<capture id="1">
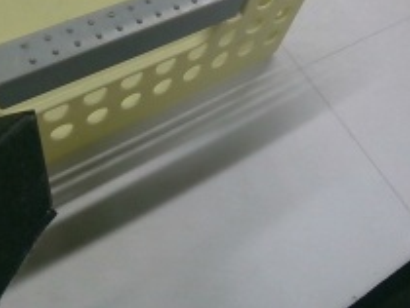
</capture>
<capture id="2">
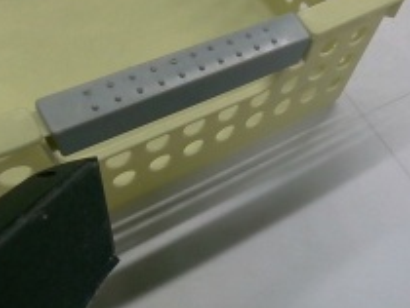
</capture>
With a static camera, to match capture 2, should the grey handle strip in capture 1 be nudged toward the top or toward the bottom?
toward the bottom

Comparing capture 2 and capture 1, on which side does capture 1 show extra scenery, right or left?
right

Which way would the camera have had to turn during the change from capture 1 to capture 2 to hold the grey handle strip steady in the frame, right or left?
right

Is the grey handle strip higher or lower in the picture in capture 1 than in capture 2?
higher

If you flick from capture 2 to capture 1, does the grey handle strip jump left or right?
left

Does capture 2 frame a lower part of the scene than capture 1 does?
no

